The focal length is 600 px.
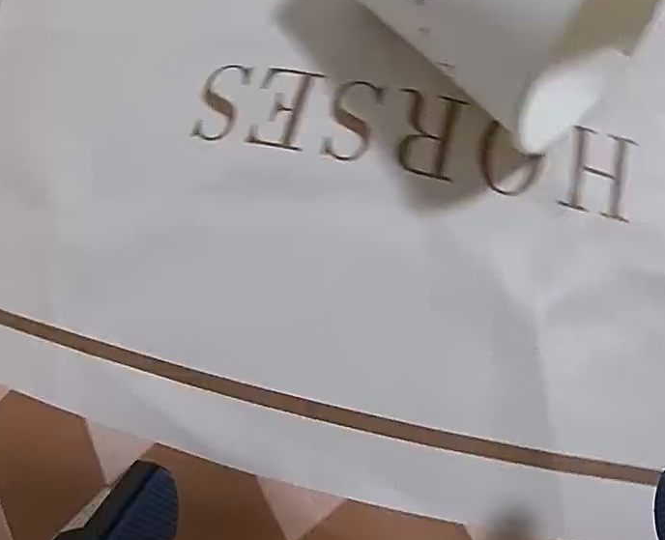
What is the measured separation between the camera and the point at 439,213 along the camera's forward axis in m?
0.170

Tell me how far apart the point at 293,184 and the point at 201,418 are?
0.244 ft

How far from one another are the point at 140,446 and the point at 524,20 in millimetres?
155

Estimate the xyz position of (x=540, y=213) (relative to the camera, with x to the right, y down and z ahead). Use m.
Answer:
(0.060, -0.017, 0.165)

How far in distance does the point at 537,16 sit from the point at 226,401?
0.129 metres

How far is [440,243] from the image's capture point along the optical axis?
0.167m

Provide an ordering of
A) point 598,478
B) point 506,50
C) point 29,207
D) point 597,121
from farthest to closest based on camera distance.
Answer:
point 29,207 → point 597,121 → point 598,478 → point 506,50

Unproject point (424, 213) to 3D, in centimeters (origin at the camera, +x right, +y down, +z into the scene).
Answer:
(2.7, -1.6, 17.0)

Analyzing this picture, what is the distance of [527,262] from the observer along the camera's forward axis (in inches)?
6.40

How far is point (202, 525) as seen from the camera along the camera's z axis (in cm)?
15.9

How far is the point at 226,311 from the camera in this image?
0.173 metres

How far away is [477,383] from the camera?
157 millimetres

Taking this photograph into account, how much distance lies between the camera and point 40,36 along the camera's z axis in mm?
212

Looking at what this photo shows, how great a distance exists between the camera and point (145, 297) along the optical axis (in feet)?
0.583

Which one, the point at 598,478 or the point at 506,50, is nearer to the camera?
the point at 506,50

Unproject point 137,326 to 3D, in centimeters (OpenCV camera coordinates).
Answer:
(-6.0, 1.7, 17.6)

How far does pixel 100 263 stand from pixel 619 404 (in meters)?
0.164

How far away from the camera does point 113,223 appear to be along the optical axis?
0.185 meters

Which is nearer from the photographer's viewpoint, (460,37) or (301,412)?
(460,37)

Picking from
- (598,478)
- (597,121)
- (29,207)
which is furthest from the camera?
(29,207)

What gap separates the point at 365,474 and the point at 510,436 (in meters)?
0.041

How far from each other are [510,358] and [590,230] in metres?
0.045

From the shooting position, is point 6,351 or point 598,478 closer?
point 598,478
